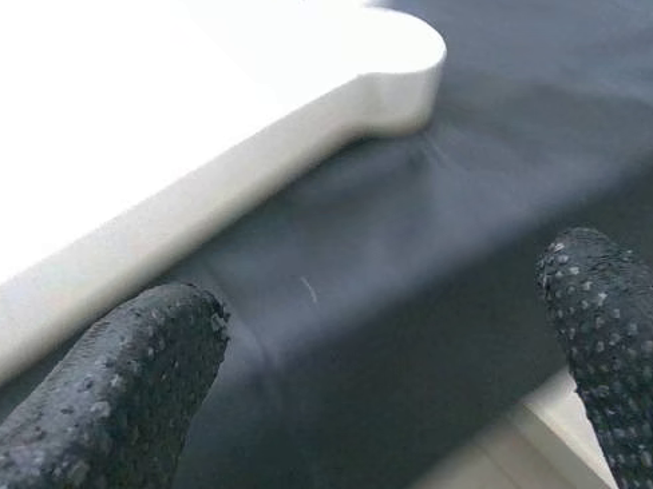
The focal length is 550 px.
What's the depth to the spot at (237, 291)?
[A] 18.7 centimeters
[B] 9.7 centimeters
A
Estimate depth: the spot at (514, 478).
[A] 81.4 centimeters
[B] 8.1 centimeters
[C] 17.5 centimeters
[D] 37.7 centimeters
A
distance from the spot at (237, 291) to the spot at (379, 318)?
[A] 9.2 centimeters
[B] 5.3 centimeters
B
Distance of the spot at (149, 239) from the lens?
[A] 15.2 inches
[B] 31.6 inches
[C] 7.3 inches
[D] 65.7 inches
C
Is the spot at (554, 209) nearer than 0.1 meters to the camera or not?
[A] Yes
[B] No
B
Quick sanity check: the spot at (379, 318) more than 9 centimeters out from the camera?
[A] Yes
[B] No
A
